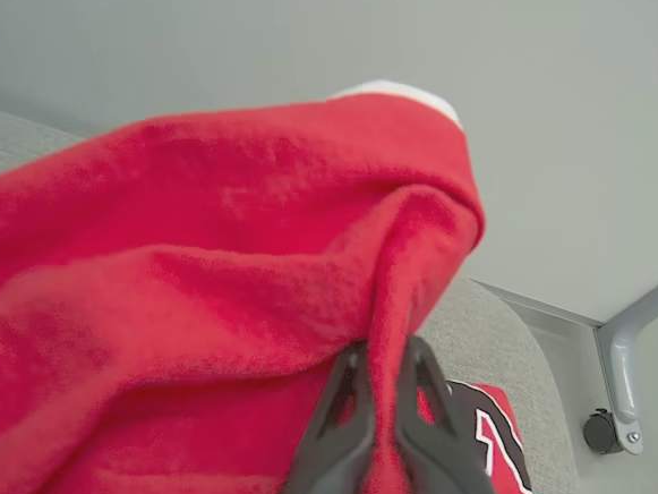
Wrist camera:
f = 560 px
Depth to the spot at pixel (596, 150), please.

614 millimetres

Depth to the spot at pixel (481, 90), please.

569 millimetres

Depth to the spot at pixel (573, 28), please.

517 millimetres

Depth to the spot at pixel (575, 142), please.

609 millimetres

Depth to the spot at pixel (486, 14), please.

512 millimetres

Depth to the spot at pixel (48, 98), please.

605 millimetres

